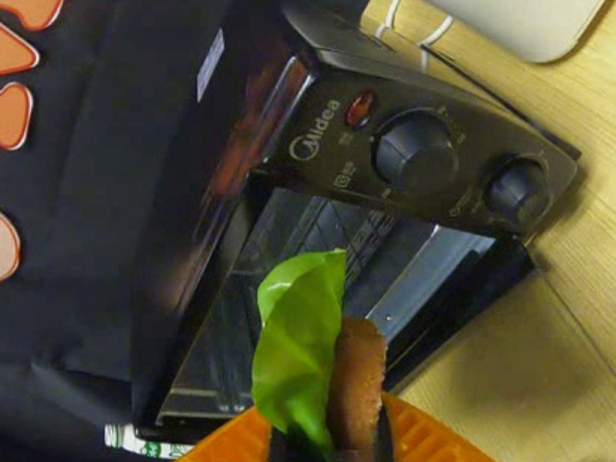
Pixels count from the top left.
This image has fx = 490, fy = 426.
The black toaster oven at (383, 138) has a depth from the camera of 19.7 cm.
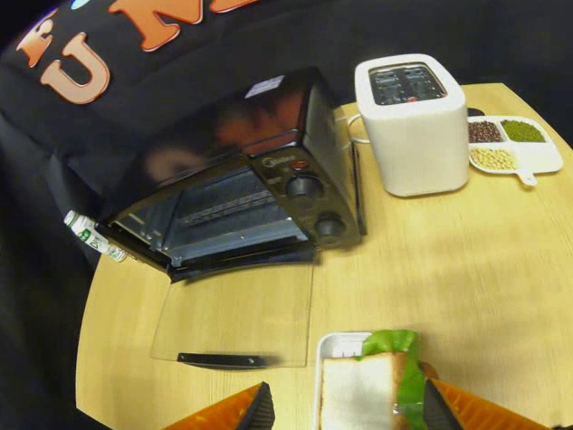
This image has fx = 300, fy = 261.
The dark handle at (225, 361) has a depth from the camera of 32.1 cm.
